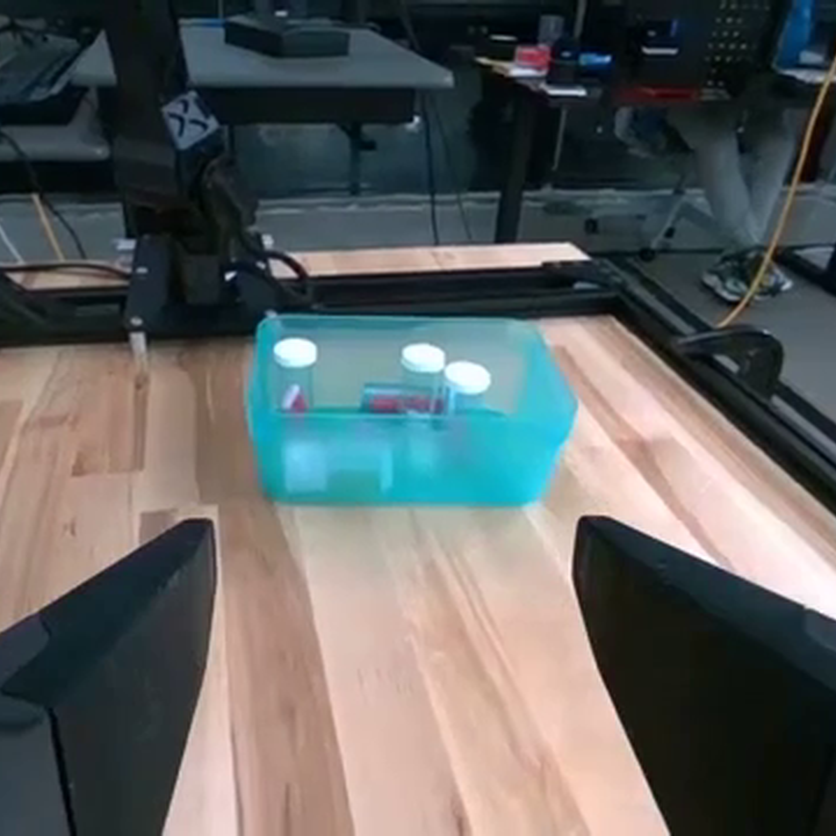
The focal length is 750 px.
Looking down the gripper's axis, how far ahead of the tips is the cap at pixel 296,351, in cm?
That'd be 35.2 centimeters.
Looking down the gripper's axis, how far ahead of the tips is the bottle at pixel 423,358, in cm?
That'd be 34.1 centimeters.
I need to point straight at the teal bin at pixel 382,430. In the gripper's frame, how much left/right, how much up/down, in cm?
You'd move 1.5 centimeters right and 9.3 centimeters down.
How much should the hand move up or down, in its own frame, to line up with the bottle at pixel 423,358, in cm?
It's 7.0 centimeters down in the gripper's frame.
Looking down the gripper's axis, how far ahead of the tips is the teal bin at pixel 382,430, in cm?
That'd be 28.2 centimeters.
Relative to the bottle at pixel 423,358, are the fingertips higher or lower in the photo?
In the photo, the fingertips appear lower than the bottle at pixel 423,358.
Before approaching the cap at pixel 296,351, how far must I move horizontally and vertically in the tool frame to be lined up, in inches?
Shift 1.4 inches left and 2.7 inches down.
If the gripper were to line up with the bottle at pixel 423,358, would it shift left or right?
The answer is right.
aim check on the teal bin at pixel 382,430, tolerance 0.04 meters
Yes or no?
no
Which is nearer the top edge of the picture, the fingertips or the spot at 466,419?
The spot at 466,419 is nearer the top of the picture than the fingertips.
